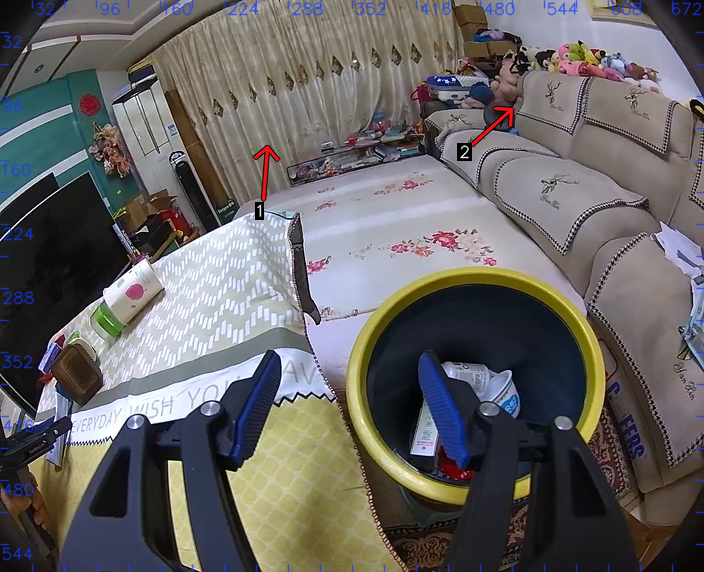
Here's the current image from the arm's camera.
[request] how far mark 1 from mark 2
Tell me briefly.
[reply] 7.4ft
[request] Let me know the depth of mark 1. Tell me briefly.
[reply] It's roughly 7.8ft from the lens.
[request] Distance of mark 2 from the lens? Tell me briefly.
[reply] I'd say 4.6ft.
